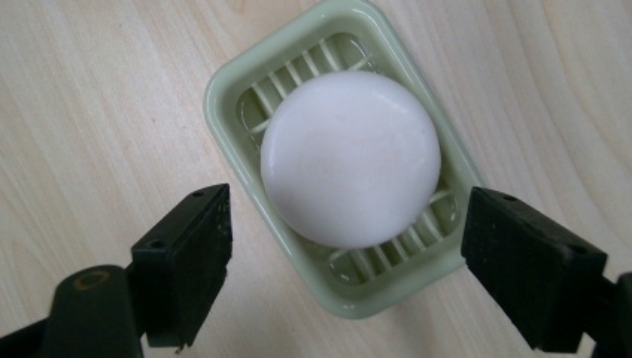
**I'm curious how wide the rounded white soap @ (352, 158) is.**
6.2 cm

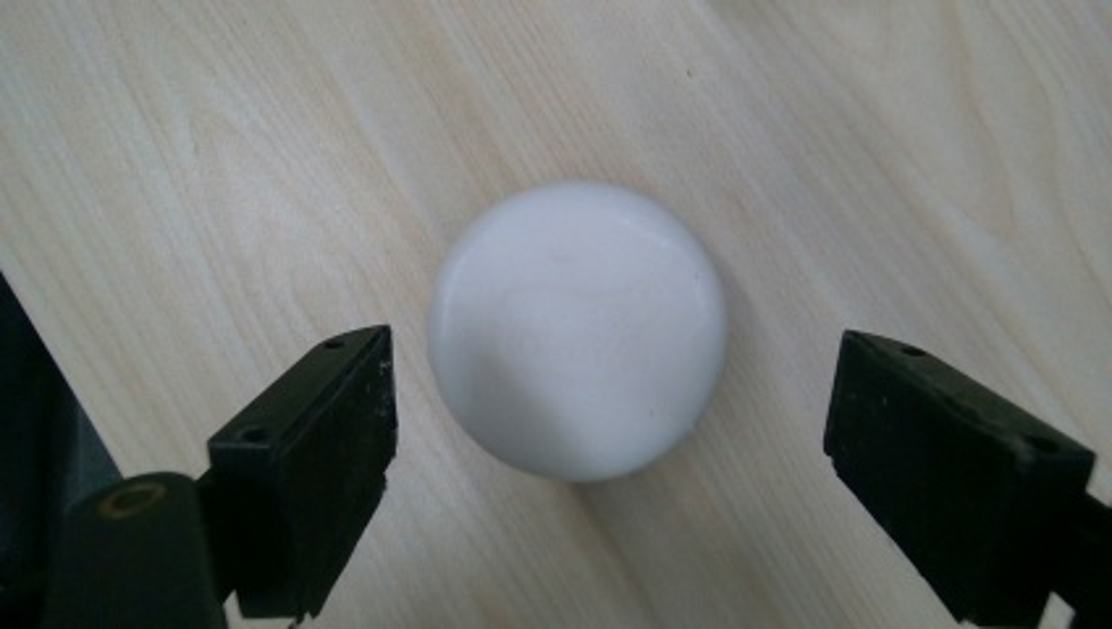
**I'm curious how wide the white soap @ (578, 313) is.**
6.0 cm

